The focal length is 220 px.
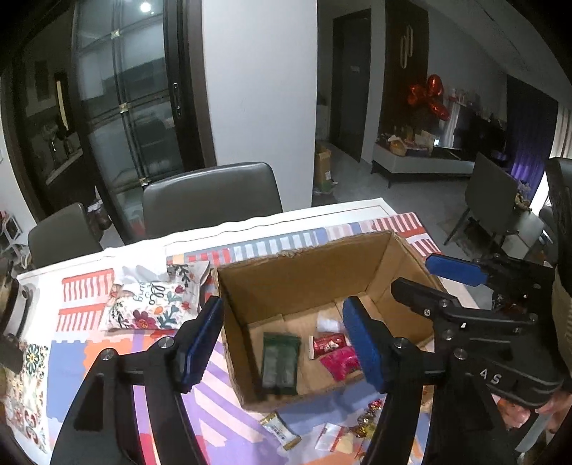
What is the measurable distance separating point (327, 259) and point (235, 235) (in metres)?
0.28

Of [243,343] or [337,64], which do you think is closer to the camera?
[243,343]

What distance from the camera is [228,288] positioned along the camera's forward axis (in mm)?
249

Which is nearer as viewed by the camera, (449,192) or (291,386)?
(291,386)

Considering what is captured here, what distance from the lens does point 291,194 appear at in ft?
4.77

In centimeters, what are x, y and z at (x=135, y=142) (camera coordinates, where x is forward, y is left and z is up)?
(99.9, 88.8, 60.4)

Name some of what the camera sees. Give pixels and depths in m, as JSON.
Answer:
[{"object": "floral printed pouch", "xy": [154, 304], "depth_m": 0.295}, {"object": "dark green packet", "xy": [281, 361], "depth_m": 0.270}, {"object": "red-and-white wrapped sweet", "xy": [327, 343], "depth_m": 0.288}, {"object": "open cardboard box", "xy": [307, 272], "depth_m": 0.273}, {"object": "worktop", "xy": [196, 239], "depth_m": 0.481}, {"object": "bright pink packet", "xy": [341, 363], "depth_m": 0.260}]

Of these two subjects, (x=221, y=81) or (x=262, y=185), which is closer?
(x=262, y=185)

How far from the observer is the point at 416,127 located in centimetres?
199.6

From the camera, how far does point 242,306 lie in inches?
11.26

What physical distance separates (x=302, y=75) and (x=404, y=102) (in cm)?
165.1

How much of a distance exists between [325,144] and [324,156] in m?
2.10

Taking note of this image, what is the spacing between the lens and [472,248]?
1424 mm

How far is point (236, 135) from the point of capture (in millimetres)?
1088

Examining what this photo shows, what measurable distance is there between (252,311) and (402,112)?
263.2 cm

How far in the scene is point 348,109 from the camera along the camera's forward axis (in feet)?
8.49

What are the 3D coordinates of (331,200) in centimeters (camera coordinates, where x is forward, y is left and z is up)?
(187.8, -42.4, 37.5)

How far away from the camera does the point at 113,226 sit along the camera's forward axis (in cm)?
170.0
